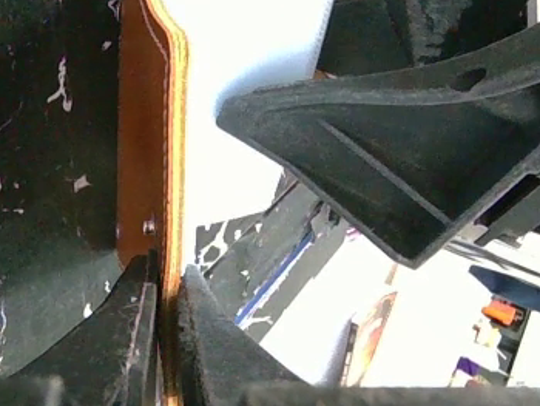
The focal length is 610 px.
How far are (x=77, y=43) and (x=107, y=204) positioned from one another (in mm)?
60

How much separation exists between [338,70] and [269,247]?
0.159 m

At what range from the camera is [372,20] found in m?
0.223

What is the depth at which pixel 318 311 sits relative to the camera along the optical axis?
0.570 meters

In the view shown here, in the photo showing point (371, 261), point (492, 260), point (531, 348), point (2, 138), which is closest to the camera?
point (2, 138)

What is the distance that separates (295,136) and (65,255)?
0.082 meters

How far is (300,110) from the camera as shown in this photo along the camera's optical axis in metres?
0.185

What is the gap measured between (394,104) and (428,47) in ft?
0.220

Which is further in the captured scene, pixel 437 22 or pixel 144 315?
pixel 437 22

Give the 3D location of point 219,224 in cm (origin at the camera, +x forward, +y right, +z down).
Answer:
(29.1, -2.4, 1.0)

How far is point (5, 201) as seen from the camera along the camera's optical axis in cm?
15.4

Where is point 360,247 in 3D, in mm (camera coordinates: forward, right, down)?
(632, 89, 45)

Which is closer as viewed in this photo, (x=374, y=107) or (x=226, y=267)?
(x=374, y=107)

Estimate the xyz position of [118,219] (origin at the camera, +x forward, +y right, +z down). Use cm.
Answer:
(20.3, -5.2, 0.6)

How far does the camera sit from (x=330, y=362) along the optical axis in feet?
2.468

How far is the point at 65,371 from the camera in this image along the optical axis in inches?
3.07

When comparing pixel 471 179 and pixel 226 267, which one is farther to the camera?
pixel 226 267

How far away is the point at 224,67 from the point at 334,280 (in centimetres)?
42.5

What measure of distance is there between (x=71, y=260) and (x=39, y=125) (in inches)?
2.15

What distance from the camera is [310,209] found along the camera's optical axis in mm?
424

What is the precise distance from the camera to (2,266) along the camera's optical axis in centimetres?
16.2

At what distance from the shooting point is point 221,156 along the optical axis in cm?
19.6

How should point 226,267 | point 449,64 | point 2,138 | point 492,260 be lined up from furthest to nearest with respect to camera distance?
1. point 492,260
2. point 226,267
3. point 449,64
4. point 2,138
